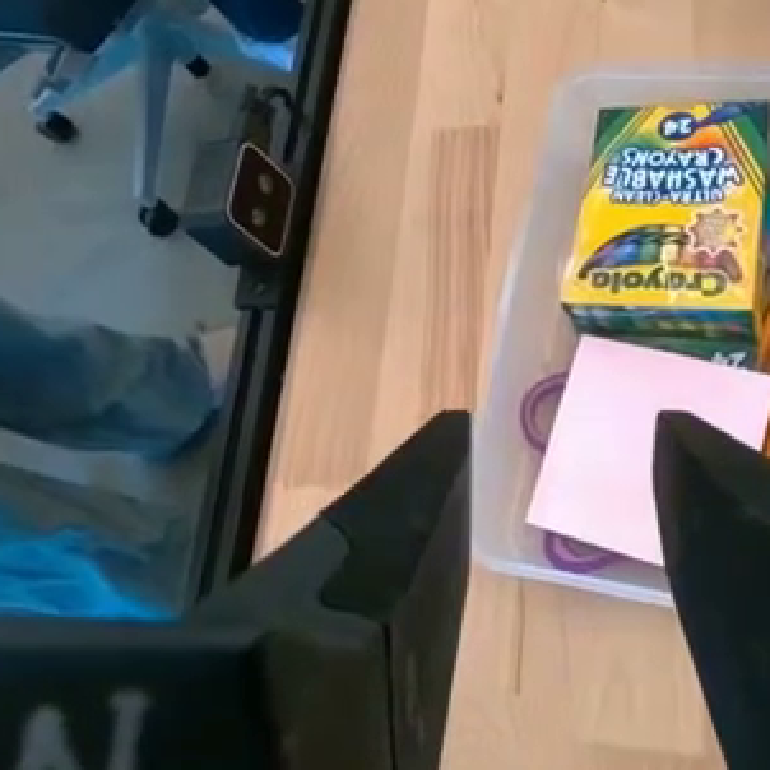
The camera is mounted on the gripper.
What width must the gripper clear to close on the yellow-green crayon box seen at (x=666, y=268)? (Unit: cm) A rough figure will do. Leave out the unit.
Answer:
7
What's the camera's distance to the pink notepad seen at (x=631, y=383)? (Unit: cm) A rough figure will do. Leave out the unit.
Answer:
32
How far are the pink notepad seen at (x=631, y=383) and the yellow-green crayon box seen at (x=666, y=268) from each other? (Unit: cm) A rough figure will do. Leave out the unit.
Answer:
5
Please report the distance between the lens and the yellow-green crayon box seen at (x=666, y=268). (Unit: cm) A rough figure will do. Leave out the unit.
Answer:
31
